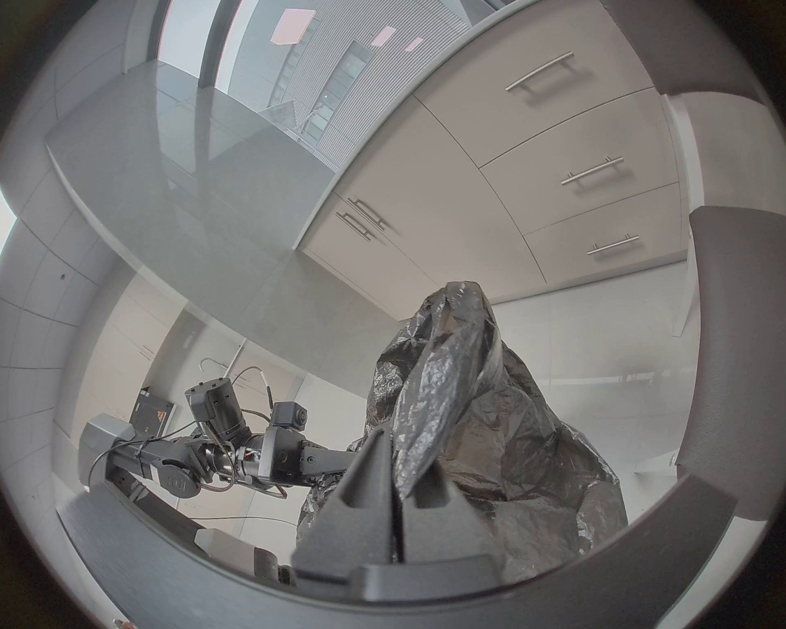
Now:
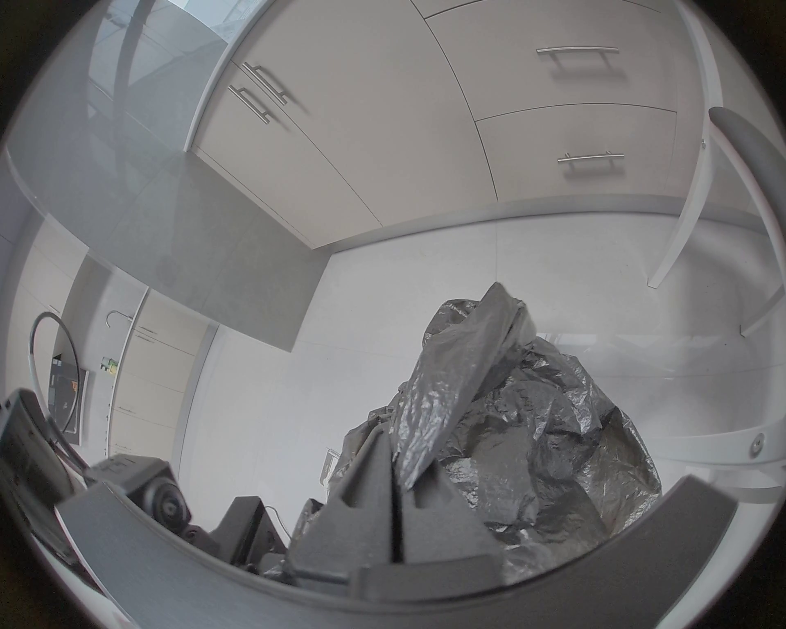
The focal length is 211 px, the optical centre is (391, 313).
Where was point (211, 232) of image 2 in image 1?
[323, 314]
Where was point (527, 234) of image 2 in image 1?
[574, 305]
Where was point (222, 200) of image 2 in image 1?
[328, 288]
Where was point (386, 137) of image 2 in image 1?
[459, 250]
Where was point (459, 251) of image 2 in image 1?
[520, 323]
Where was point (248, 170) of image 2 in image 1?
[349, 267]
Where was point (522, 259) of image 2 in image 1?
[570, 327]
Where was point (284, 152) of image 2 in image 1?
[380, 258]
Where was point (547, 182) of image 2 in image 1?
[583, 266]
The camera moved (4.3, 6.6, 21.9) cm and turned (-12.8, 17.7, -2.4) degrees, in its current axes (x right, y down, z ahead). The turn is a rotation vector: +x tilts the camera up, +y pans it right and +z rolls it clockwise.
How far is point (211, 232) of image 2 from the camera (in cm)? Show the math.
Same point in image 1: (323, 314)
Lens distortion: too large to triangulate
Estimated depth ≈ 56.5 cm
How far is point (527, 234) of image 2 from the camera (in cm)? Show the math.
Same point in image 1: (574, 305)
Lens distortion: too large to triangulate
Estimated depth ≈ 51.8 cm
